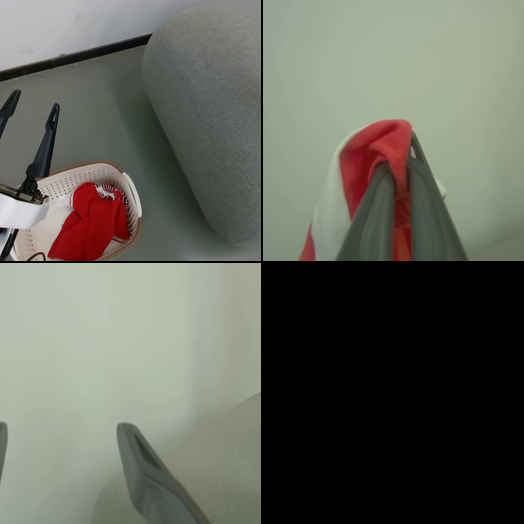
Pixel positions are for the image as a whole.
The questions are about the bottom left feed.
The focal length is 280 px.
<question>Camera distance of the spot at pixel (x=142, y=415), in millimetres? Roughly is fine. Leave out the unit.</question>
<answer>1053</answer>
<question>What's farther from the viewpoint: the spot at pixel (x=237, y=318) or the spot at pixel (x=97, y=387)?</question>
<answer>spot at pixel (x=237, y=318)</answer>
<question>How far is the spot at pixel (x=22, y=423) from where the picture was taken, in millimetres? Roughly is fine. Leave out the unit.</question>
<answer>692</answer>
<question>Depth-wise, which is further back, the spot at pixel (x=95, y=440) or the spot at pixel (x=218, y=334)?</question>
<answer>spot at pixel (x=218, y=334)</answer>
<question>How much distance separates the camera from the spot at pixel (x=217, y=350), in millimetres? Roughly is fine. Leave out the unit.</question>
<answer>1412</answer>
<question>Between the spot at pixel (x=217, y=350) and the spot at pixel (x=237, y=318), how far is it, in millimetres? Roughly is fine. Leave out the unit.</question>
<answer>240</answer>
